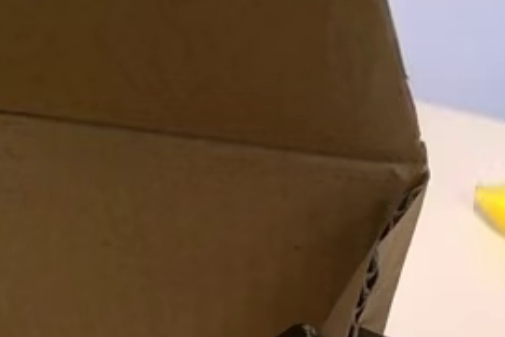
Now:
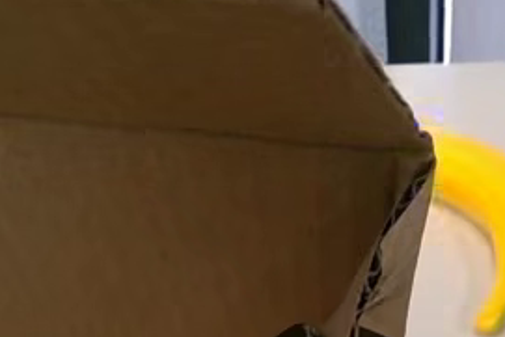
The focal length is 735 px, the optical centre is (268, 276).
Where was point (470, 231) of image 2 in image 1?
out of view
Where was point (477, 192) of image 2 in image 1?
out of view
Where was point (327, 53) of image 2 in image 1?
on the gripper
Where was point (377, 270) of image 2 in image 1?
on the gripper
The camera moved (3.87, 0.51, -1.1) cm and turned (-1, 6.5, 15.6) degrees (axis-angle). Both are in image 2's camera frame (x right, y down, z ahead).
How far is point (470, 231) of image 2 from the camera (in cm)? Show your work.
Match in image 1: out of view, so can't triangulate
Depth by eye ~ 39.2 cm
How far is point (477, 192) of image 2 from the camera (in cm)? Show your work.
Match in image 1: out of view, so can't triangulate
Depth by eye ~ 38.0 cm
